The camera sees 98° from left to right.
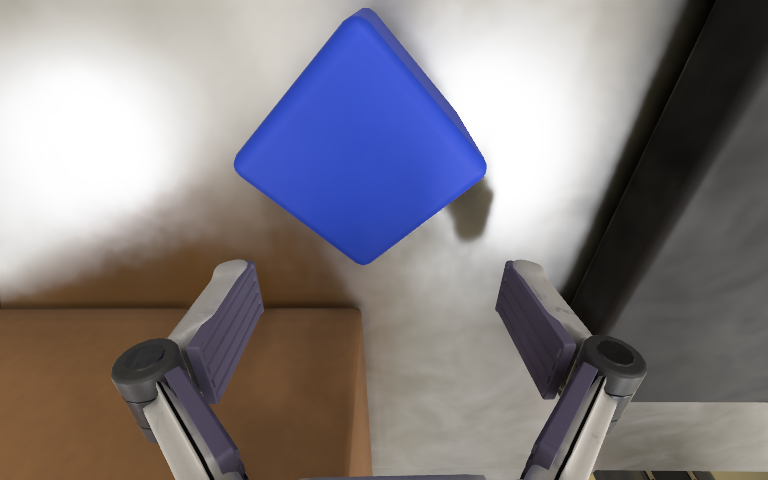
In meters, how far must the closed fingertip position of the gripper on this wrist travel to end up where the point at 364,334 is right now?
0.080

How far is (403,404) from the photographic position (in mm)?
254

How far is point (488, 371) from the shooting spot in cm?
22.7

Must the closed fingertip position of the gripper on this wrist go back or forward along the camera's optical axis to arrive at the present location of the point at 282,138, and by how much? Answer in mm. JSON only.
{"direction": "back", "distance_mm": 54}

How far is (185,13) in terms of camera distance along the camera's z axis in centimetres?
10.8

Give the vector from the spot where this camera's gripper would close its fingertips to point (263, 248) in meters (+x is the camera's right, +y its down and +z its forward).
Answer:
(-0.058, -0.014, 0.029)

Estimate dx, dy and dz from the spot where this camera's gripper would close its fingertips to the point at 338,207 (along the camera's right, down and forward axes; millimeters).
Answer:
(-11, -27, -43)

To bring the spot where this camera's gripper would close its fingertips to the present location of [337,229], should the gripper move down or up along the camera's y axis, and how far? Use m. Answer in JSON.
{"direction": "up", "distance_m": 0.021}

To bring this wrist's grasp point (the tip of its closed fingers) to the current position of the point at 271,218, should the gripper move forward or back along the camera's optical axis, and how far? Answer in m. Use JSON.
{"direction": "forward", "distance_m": 0.019}

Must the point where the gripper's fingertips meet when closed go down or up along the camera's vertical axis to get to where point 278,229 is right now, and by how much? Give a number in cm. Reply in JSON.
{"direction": "up", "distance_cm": 2.3}

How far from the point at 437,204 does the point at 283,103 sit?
46 millimetres

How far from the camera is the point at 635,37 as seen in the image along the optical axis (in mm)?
111

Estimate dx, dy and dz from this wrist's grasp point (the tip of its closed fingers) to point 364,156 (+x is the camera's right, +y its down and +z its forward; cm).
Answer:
(-0.4, -3.9, -5.2)

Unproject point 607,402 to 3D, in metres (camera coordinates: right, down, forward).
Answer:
(0.057, 0.041, 0.085)

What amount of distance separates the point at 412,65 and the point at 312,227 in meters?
0.052

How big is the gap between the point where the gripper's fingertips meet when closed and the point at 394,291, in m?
0.048

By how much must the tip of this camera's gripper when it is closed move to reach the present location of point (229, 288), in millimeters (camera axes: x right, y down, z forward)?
(-50, -2, -24)

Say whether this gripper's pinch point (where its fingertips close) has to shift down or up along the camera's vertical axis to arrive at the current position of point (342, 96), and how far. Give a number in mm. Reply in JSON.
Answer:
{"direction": "up", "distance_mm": 50}

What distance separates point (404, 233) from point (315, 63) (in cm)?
4.9

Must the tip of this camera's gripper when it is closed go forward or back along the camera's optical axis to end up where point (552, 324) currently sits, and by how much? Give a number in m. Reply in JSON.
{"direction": "back", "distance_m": 0.036}
